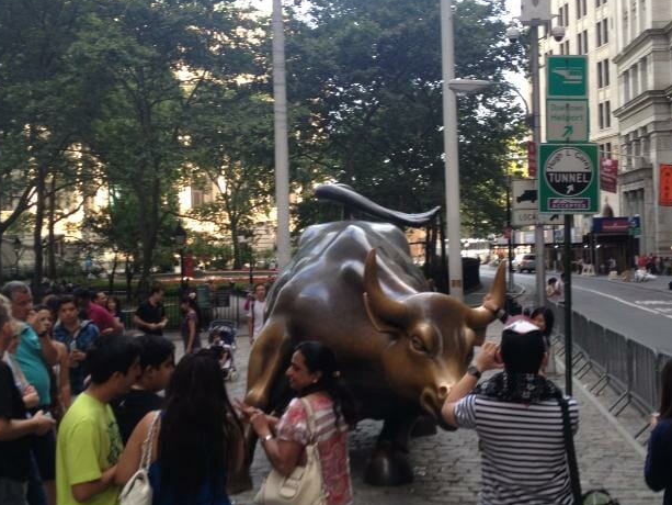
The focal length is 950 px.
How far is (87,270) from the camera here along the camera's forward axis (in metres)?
57.0

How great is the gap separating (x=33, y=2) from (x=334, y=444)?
30.2 metres

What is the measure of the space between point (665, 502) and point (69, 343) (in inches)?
293

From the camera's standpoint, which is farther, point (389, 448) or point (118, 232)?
point (118, 232)

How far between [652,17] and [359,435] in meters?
58.7

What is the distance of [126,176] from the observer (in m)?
34.6

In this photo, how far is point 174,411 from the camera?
393 centimetres

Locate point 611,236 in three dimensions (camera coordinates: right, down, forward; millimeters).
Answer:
(18707, -1082, 64278)

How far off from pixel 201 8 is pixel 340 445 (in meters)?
26.9

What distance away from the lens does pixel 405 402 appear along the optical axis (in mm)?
8412

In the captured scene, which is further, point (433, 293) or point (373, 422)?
point (373, 422)

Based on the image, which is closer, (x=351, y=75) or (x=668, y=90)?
(x=351, y=75)

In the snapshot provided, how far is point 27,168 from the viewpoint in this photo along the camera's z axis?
106 feet

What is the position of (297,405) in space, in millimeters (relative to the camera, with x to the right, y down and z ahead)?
(-179, 715, 4479)

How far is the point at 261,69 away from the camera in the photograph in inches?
1231

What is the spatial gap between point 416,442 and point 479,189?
100 ft

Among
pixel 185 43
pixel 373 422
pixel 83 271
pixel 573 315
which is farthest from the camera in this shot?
pixel 83 271

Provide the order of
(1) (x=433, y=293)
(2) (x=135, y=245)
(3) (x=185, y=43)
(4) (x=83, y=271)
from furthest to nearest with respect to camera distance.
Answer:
(4) (x=83, y=271) → (2) (x=135, y=245) → (3) (x=185, y=43) → (1) (x=433, y=293)

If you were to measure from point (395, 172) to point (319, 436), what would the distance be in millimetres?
30599

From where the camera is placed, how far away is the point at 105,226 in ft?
157

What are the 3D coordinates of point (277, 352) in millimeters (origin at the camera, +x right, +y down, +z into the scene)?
(-525, 906, 8647)

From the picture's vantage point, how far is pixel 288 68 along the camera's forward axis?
108 ft

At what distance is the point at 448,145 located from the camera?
61.8 ft
